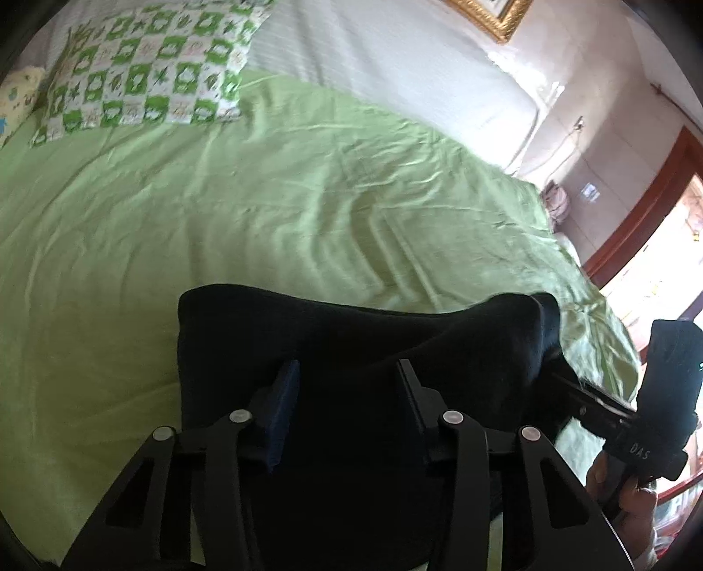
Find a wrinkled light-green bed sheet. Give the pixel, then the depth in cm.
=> column 220, row 229, 20 cm
